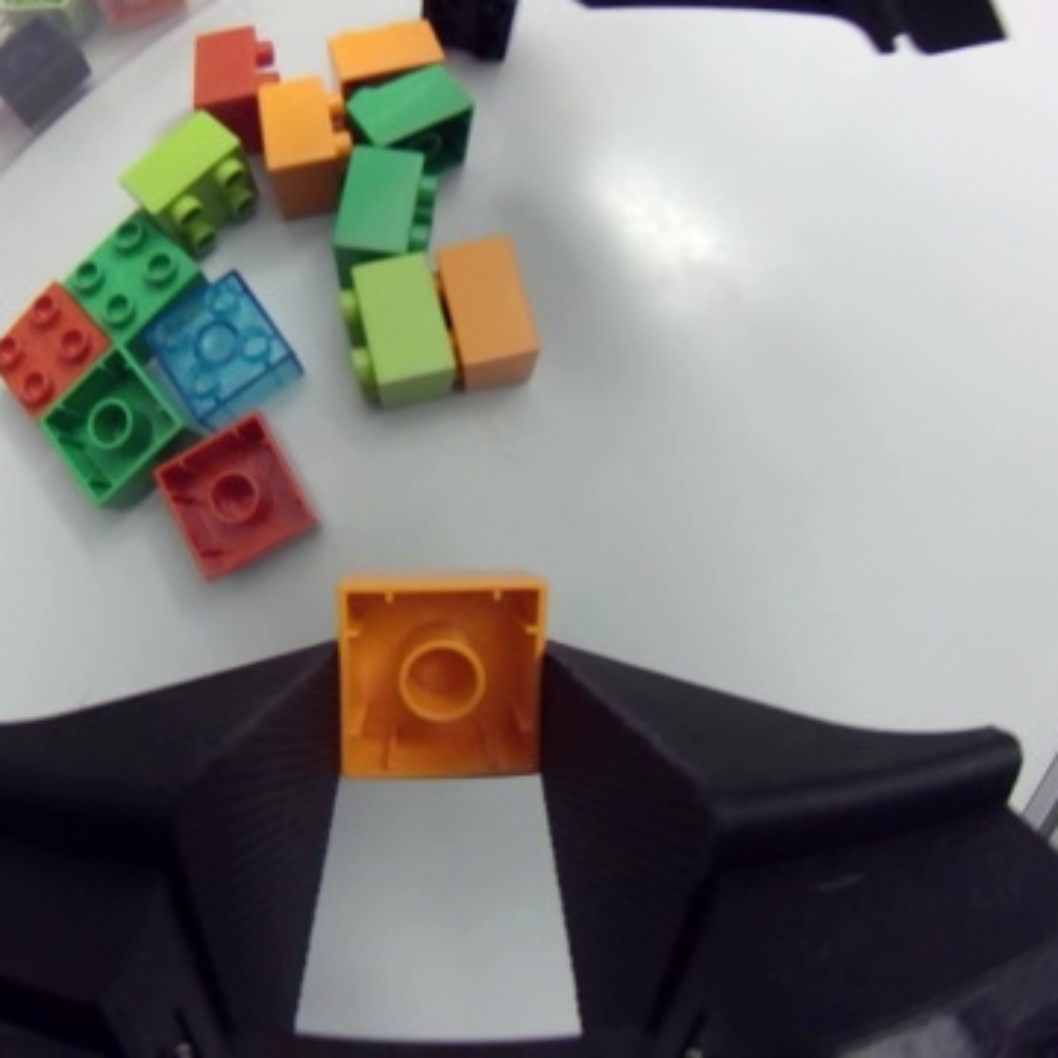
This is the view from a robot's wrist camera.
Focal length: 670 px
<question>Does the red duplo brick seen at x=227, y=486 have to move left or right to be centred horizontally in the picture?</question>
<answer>right</answer>
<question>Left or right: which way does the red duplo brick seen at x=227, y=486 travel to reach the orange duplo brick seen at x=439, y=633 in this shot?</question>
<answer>right</answer>
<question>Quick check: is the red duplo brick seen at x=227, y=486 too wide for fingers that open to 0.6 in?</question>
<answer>yep</answer>
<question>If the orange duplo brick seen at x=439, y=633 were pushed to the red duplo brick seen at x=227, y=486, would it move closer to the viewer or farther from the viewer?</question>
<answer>farther</answer>
